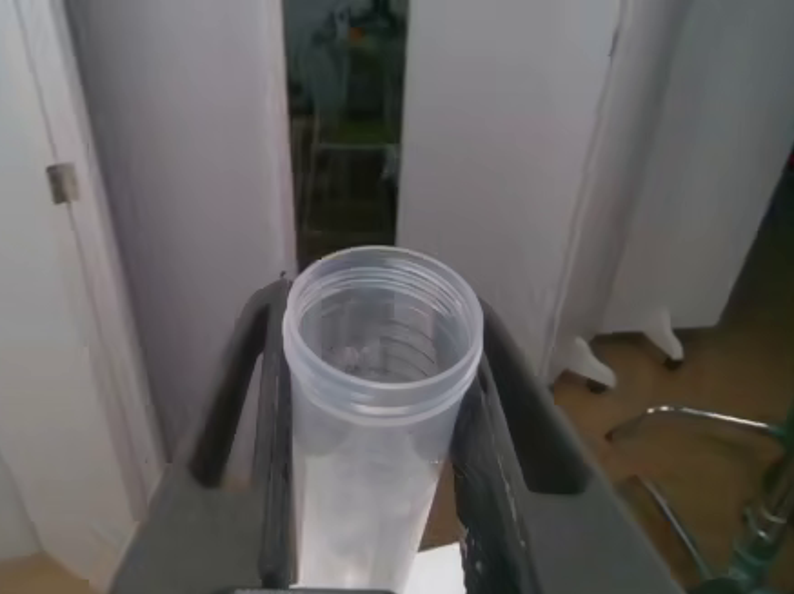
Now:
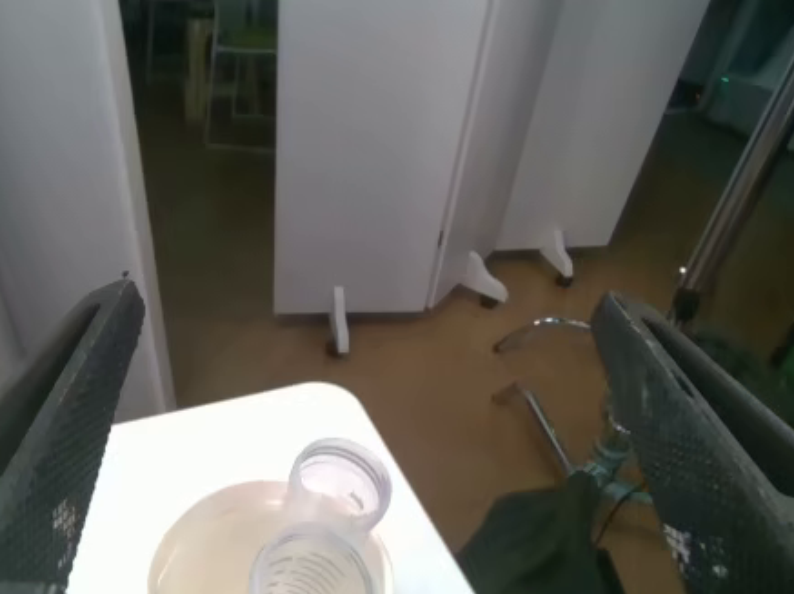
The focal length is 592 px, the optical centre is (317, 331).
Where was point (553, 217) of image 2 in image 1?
[660, 300]
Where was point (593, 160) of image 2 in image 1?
[698, 246]
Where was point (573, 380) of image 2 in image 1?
[694, 470]
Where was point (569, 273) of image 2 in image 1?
[678, 356]
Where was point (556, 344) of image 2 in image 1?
[673, 433]
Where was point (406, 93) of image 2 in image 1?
[518, 202]
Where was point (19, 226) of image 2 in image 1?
[183, 338]
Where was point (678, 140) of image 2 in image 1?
[781, 209]
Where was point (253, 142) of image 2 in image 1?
[348, 228]
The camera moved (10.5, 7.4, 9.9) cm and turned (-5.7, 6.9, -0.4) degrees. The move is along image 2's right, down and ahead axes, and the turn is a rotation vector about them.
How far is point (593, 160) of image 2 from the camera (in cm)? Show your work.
Same point in image 1: (698, 246)
Lens distortion: small
With the camera's turn undone = (698, 246) rotated by (5.7, -6.9, 0.4) degrees = (611, 195)
Shift in y = 195 − 160 = 35 px
Pixels from centre = 195 − 331 = -136 px
Depth = (focal length × move down − pixels from centre × move ahead) ÷ shift = (592 × 7.4 − (-136) × 9.9) ÷ 35 = (4380.8 − (-1346.4)) ÷ 35 = 5727.2 ÷ 35 = 163.6 cm
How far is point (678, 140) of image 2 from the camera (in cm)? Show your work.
Same point in image 1: (781, 209)
Lens distortion: small
With the camera's turn undone = (781, 209) rotated by (5.7, -6.9, 0.4) degrees = (686, 162)
Shift in y = 162 − 140 = 22 px
Pixels from centre = 162 − 331 = -169 px
Depth = (focal length × move down − pixels from centre × move ahead) ÷ shift = (592 × 7.4 − (-169) × 9.9) ÷ 22 = (4380.8 − (-1673.1)) ÷ 22 = 6053.9 ÷ 22 = 275.2 cm
